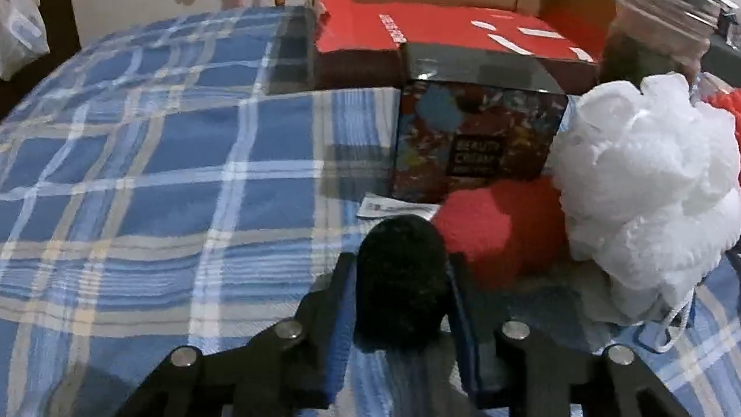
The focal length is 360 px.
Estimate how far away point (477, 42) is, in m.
0.338
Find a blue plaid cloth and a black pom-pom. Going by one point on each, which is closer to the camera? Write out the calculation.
Blue plaid cloth: pixel (166, 193), depth: about 15.2 cm
Black pom-pom: pixel (404, 287), depth: about 10.3 cm
Depths: 10.3 < 15.2
Closer to the camera: black pom-pom
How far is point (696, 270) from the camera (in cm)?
9.1
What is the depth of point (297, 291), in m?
0.123
